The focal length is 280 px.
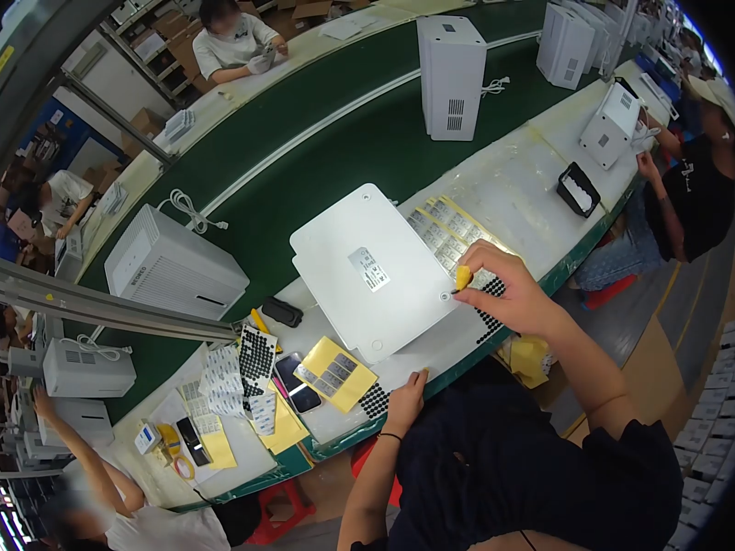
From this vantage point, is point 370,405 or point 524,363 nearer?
point 370,405

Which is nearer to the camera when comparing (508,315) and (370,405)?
(508,315)

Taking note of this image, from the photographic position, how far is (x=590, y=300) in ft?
3.837

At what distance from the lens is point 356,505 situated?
0.334m

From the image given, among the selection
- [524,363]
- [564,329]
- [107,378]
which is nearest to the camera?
[564,329]

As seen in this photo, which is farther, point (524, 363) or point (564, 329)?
point (524, 363)

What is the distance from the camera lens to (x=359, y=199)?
13.95 inches

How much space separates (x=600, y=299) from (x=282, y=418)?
1606 mm

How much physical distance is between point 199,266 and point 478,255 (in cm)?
61.8

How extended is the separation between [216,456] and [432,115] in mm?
1143

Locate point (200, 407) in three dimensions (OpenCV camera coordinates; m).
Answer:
(-0.474, 0.382, 0.646)

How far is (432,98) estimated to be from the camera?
63.3cm

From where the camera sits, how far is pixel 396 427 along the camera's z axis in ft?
1.645

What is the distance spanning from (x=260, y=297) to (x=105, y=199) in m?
1.197

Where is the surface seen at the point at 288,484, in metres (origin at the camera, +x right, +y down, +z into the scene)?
(-0.393, 1.109, 1.162)

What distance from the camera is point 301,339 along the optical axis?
0.667 meters

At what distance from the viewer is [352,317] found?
318 millimetres

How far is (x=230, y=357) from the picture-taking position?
2.210 ft

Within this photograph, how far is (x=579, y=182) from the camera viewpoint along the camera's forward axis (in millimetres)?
657

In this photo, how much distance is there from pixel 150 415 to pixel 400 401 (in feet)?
2.707

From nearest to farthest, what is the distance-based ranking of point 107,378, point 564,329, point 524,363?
point 564,329 < point 107,378 < point 524,363

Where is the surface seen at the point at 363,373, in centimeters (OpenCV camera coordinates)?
(-0.7, 22.6, 62.7)

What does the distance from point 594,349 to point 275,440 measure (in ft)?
2.312
